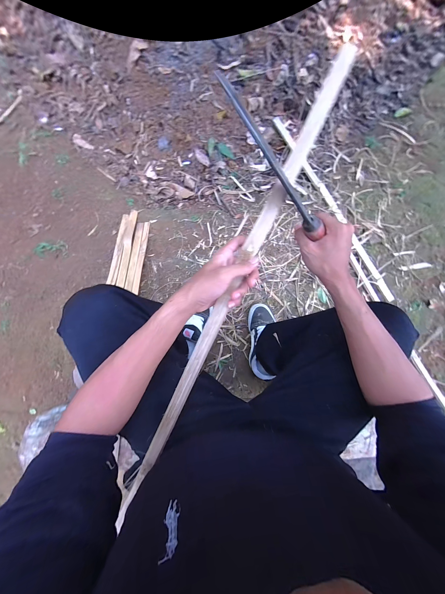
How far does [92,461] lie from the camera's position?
0.231 metres

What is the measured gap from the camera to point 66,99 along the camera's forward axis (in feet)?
2.997

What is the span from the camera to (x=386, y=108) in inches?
36.83

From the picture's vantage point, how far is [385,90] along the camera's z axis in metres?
0.949

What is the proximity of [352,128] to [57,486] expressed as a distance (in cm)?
142.6

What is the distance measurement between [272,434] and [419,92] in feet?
5.119

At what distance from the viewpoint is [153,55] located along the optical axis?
0.840 meters

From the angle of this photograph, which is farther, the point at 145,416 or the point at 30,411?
the point at 30,411

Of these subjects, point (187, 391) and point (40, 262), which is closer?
point (187, 391)

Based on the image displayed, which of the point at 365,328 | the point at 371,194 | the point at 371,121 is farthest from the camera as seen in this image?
the point at 371,121

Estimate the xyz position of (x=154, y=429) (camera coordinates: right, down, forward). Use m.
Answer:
(-0.118, 0.231, 0.350)

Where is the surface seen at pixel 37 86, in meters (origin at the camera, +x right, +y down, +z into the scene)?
(-0.818, -0.930, 0.888)

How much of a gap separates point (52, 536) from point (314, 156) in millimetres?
1225

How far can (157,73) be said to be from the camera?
2.750ft

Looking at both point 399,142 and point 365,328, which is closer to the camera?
point 365,328

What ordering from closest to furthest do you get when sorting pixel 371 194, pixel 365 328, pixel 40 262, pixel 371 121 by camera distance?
1. pixel 365 328
2. pixel 40 262
3. pixel 371 194
4. pixel 371 121

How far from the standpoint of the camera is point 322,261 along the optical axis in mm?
335

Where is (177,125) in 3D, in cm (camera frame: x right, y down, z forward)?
(-19.3, -73.7, 86.3)

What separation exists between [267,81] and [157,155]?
22.84 inches

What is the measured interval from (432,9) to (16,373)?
260.8cm

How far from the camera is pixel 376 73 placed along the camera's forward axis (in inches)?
37.57

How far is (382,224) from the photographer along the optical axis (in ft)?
2.674

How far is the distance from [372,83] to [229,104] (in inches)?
28.59
